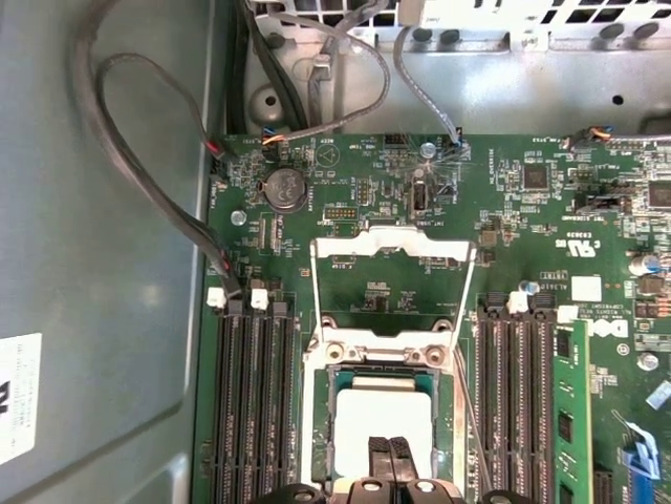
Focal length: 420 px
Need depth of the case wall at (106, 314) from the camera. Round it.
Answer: 5 inches.
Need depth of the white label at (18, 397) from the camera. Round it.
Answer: 4 inches.
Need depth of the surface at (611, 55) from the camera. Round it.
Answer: 9 inches.
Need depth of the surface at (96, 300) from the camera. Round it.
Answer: 5 inches.
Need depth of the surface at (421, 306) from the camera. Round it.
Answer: 8 inches.
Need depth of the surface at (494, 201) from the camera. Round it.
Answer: 8 inches.
